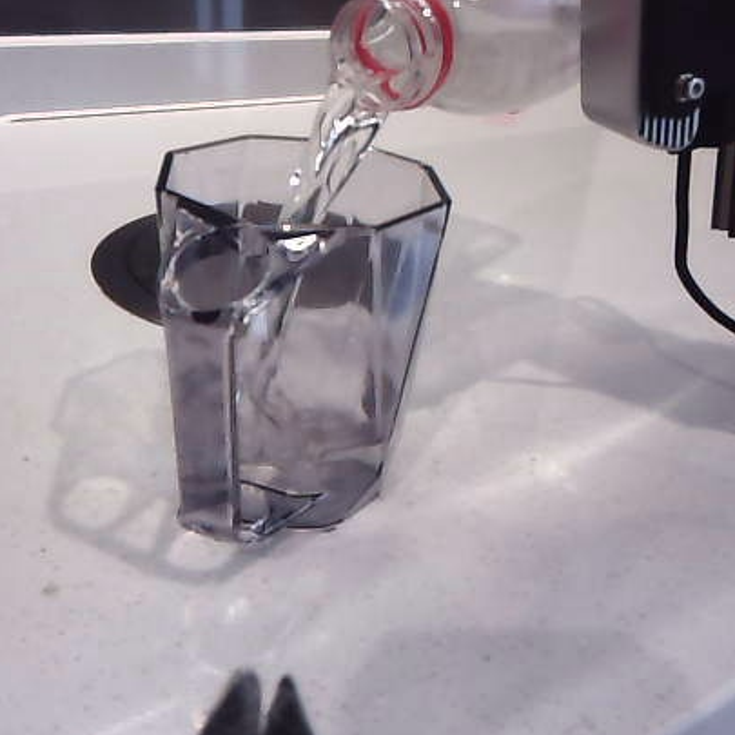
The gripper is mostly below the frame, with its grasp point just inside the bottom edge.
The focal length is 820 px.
How far would the fingers have to move in a straight line to touch the bottle at x=501, y=28? Roughly is fine.
~20 centimeters
